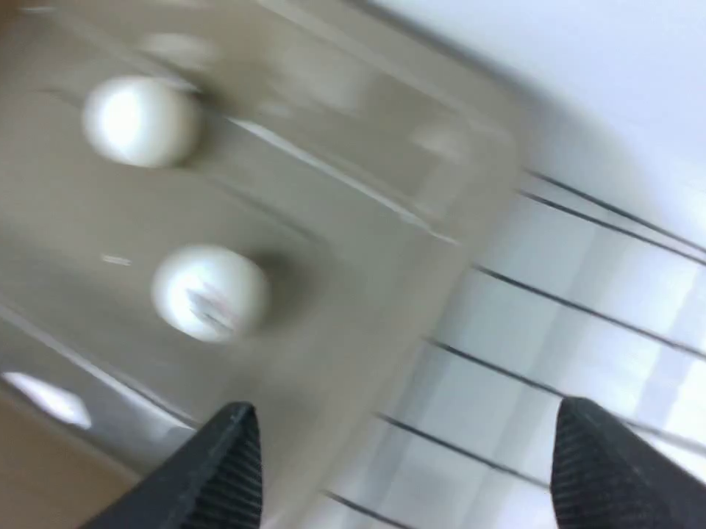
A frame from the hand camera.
- Depth reading at pixel 320,414?
- About 11.6 in.
- Let me check the distance from pixel 103,413 to pixel 168,55.
- About 6.7 in.
- Now find how far pixel 320,414 is from pixel 590,166.
- About 6.2 in.
- Say which is nearer to the lens: pixel 168,55 or pixel 590,166.
- Pixel 590,166.
- I need the actual distance from pixel 356,233 to pixel 187,369, not the on-screen one.
- About 3.9 in.
- Is distance camera to pixel 356,233 smaller than 7 in? (yes/no)
- No.
- Depth of pixel 103,413 from the viewer?
- About 12.0 in.
- Estimate the distance from the camera to pixel 187,369.
- About 12.0 in.
